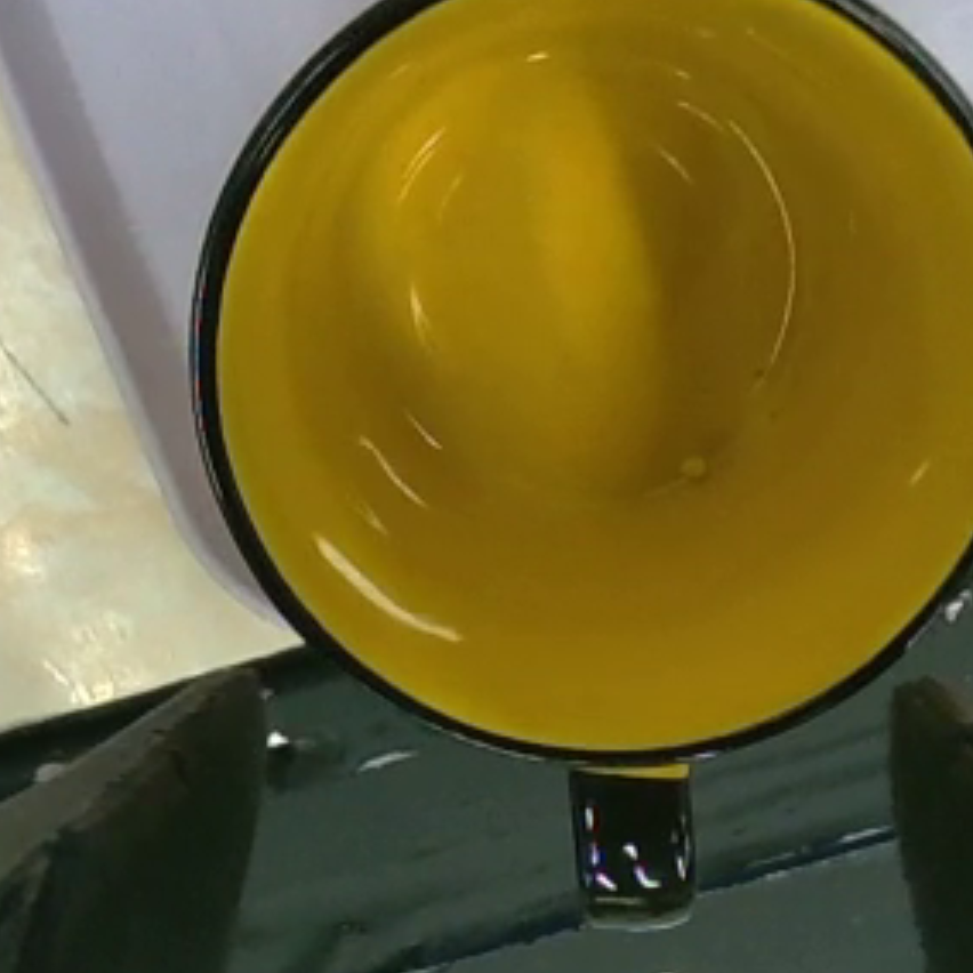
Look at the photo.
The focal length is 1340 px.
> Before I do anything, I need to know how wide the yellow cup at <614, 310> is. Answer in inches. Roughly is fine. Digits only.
3
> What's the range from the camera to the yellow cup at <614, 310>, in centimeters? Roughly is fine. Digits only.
21
